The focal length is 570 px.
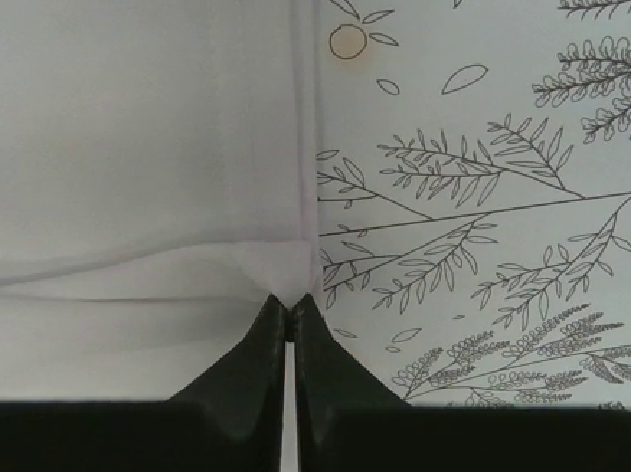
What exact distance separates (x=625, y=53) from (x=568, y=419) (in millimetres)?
127

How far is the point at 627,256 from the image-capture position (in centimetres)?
16.0

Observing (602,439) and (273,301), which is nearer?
(602,439)

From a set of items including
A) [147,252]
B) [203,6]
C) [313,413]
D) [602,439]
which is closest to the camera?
[602,439]

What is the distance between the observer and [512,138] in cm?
14.3

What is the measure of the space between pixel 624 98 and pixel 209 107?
0.331 ft

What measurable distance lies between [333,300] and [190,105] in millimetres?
67

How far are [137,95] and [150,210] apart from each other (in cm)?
3.1

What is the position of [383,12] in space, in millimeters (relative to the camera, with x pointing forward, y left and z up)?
(128, -15, 51)

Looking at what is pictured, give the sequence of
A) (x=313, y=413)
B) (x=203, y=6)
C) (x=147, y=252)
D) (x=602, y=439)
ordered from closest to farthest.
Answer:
(x=602, y=439)
(x=313, y=413)
(x=203, y=6)
(x=147, y=252)

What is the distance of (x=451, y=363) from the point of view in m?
0.17

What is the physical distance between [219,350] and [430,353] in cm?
6.4

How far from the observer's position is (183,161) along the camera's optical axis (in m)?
0.14

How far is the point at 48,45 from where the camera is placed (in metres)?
0.13

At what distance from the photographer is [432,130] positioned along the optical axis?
0.14 metres

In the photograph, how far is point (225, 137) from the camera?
14.0cm

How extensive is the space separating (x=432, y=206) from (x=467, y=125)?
0.074 ft

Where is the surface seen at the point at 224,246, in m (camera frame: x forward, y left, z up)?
(0.154, 0.025, -0.003)

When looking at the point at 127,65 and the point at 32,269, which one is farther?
the point at 32,269

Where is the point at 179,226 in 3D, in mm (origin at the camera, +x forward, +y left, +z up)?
(151, 37, 3)

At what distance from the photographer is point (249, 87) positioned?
0.441 feet

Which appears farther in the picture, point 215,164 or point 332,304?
point 332,304

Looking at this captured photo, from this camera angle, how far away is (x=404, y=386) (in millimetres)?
178
